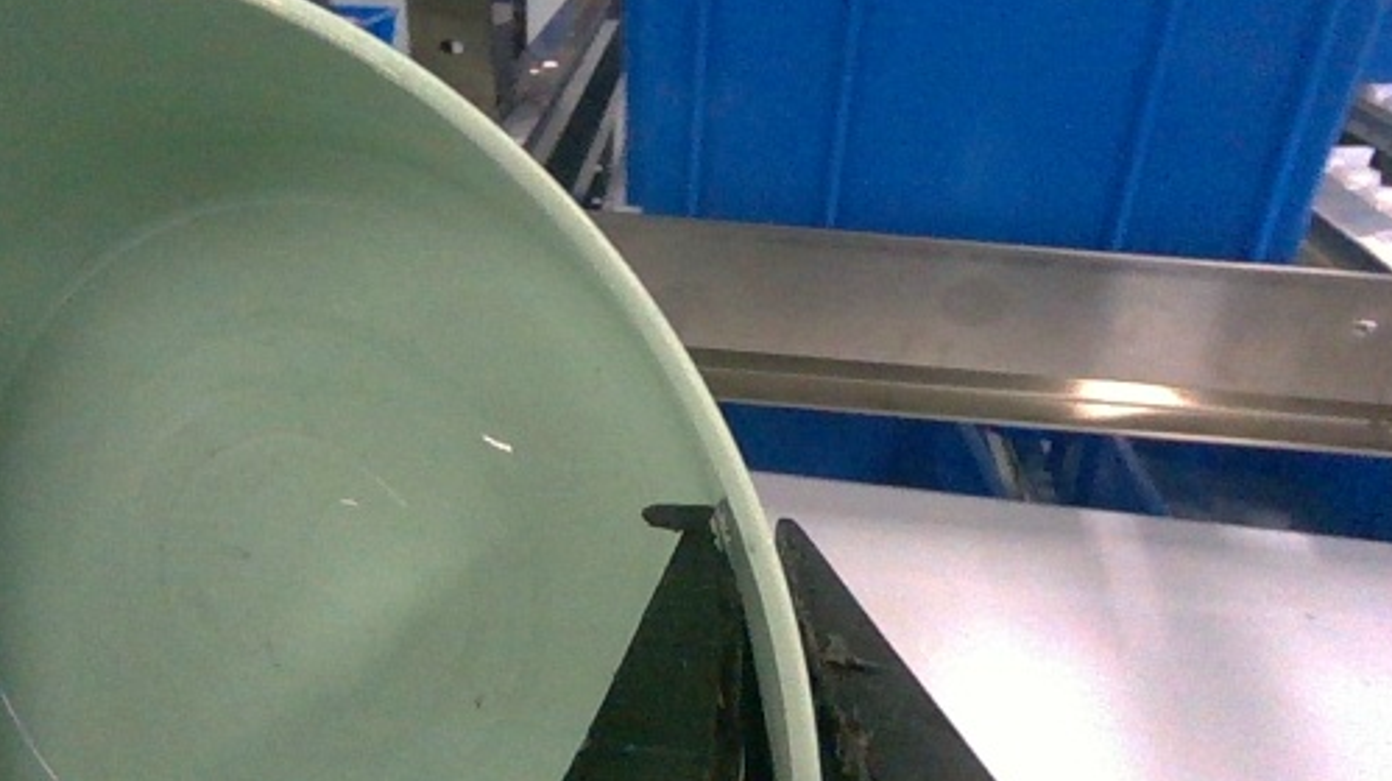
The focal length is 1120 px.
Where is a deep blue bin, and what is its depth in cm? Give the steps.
Pixel: (1061, 43)
Edge pixels: (626, 13), (1357, 68)
Size in the image = √((1357 − 626)² + (68 − 13)²) = 733 px
Real size ≈ 31.7 cm
Distance = focal length × real size ÷ size in the image = 1120 × 31.7 ÷ 733 = 48.4 cm
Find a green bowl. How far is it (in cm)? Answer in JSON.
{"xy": [207, 425], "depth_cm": 12.2}
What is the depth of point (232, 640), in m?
0.123
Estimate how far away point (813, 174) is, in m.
0.514
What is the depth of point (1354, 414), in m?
0.549
